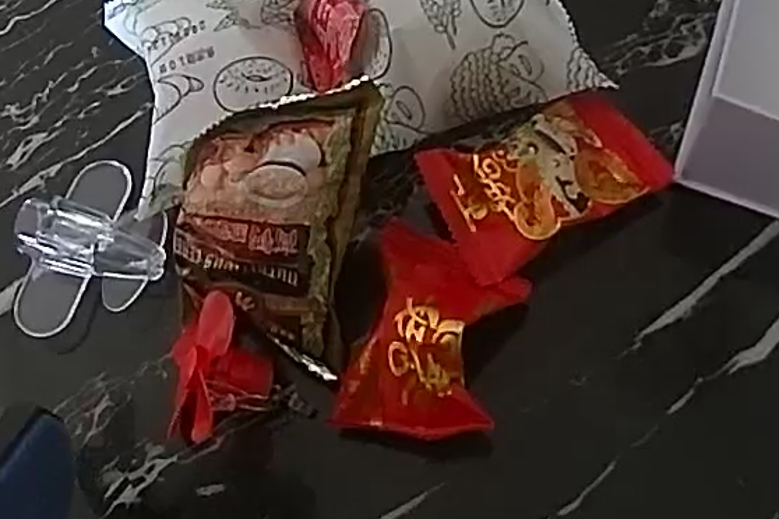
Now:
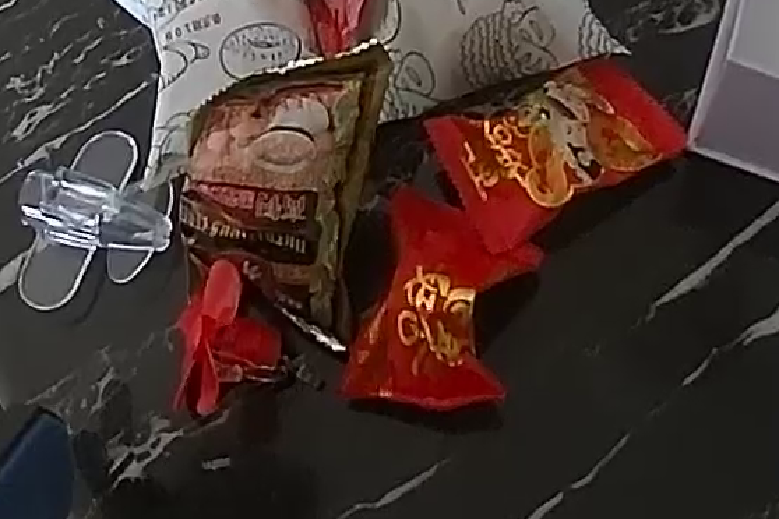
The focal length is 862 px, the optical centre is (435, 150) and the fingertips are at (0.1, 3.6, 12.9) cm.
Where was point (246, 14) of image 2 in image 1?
[239, 48]
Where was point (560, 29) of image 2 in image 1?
[549, 64]
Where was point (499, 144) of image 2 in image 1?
[488, 178]
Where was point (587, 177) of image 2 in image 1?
[574, 210]
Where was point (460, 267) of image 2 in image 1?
[449, 299]
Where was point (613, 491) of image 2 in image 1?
[600, 516]
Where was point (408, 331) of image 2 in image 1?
[398, 362]
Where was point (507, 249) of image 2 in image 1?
[495, 281]
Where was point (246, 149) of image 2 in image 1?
[239, 184]
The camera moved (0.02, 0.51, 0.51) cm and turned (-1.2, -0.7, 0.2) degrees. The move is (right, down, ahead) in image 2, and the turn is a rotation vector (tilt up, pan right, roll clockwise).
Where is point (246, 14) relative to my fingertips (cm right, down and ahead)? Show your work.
Match in image 1: (239, 48)
Lens distortion: small
With the camera's turn undone = (239, 48) rotated by (1.2, 0.7, -0.2) degrees = (249, 31)
Disparity in y = 31 - 14 = 17 px
Pixels from centre = 31 - 150 = -119 px
Depth = (focal length · move down - pixels from centre · move ahead) / disparity = (862 · 0.51 - (-119) · 0.51) / 17 = (439.62 - (-60.69)) / 17 = 500.31 / 17 = 29.4 cm
Right of the camera ≈ -6.6 cm
Down from the camera ≈ -4.8 cm
From the fingertips = (right, down, depth) - fingertips = (-6.6, -4.8, 29.4) - (0.1, 3.6, 12.9) = (-6.7, -8.4, 16.5) cm
Would closing now pinch that exact spot? no
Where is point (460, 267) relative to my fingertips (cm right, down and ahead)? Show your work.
Match in image 1: (449, 299)
Lens distortion: too large to triangulate
Depth ≈ 25.9 cm
Right of the camera = (x - centre x) · depth / focal length = (460 - 435) · 25.9 / 862 = 0.8 cm
Down from the camera = (y - centre y) · depth / focal length = (267 - 150) · 25.9 / 862 = 3.5 cm
From the fingertips = (right, down, depth) - fingertips = (0.8, 3.5, 25.9) - (0.1, 3.6, 12.9) = (0.7, -0.1, 13.0) cm
Would closing now pinch that exact spot? no
